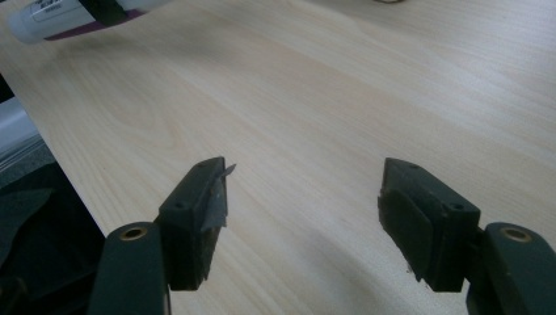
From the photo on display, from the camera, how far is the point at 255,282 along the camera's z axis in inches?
5.40

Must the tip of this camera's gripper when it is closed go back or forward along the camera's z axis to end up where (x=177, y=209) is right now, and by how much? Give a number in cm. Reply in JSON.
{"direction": "back", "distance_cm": 4.5}

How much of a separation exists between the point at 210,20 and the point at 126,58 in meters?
0.089

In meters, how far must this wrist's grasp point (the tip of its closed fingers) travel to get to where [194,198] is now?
0.050

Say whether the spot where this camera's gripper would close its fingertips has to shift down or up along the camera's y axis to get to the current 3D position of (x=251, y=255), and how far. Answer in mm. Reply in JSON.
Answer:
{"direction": "down", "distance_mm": 43}

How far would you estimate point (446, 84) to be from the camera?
197 millimetres

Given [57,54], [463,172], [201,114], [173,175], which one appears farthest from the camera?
[57,54]

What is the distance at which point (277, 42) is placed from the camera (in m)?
0.250

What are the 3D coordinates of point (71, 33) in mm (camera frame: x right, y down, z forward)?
(-194, -116, 266)

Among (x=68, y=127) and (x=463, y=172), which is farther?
(x=68, y=127)

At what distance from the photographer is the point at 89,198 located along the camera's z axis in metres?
0.177

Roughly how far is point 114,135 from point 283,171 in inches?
5.09

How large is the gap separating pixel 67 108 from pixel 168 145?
10.8cm

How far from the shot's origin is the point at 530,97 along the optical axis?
0.597 ft

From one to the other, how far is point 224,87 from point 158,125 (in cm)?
5.8

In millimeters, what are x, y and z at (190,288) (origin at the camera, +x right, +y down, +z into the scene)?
(-22, 33, 71)

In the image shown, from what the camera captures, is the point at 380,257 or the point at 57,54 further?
the point at 57,54

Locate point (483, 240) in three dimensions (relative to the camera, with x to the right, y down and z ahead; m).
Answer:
(0.049, 0.020, 0.067)

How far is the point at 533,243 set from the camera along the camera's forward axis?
0.204 feet

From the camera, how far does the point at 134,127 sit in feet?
0.685

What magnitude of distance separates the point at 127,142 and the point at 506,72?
0.886 feet

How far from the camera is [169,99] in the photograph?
223 millimetres

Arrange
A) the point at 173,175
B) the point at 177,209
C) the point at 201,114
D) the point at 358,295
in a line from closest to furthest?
the point at 177,209
the point at 358,295
the point at 173,175
the point at 201,114

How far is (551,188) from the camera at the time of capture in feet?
0.481

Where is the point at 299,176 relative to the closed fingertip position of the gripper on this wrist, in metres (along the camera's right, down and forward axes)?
(0.004, 0.005, 0.056)

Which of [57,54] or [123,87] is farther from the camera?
[57,54]

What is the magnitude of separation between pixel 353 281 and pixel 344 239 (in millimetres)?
20
